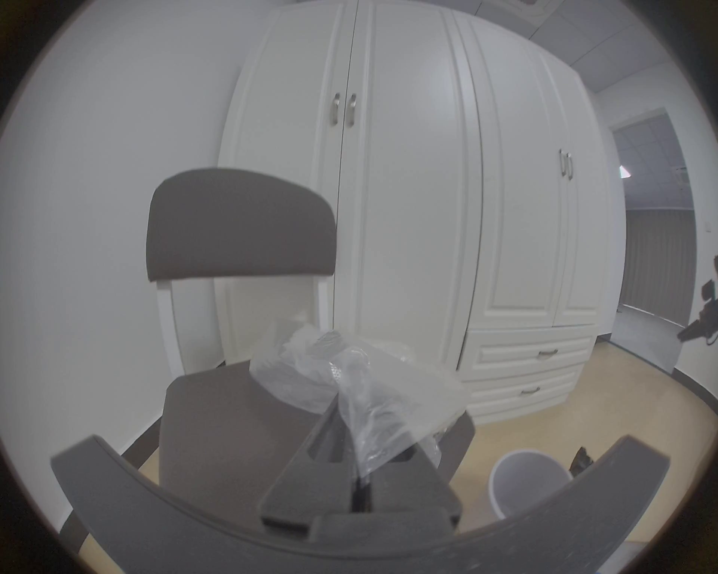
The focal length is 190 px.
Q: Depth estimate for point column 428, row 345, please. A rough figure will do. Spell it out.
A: Five hundred forty-six millimetres.
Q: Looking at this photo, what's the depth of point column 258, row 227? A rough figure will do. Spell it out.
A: Three hundred thirty millimetres.
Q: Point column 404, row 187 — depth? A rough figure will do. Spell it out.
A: Four hundred sixty-four millimetres.
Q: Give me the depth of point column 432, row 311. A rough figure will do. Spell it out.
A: Five hundred twenty-six millimetres.
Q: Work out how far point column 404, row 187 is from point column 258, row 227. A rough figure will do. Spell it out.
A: Three hundred sixty-five millimetres.
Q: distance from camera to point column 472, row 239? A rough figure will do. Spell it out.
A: Four hundred eighty-two millimetres.
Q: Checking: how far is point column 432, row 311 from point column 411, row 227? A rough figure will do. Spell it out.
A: Two hundred forty-one millimetres.
